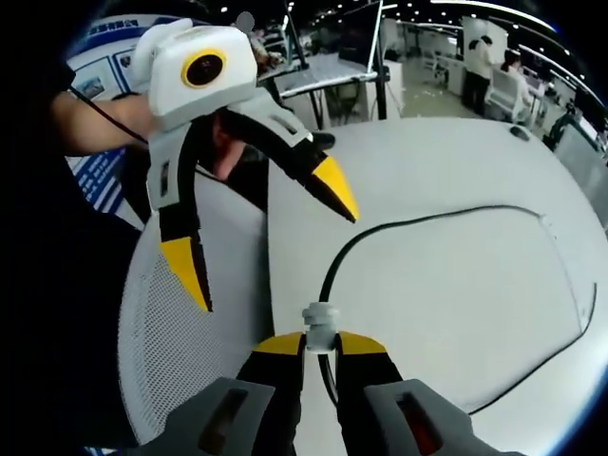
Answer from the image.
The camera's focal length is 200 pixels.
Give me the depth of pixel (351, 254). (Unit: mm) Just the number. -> 286
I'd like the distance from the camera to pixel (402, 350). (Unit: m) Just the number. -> 0.198
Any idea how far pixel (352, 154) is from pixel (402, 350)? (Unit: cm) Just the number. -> 39.3
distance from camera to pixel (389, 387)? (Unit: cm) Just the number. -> 5.2
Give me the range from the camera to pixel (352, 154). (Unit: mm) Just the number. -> 422
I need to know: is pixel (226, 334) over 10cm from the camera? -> Yes.
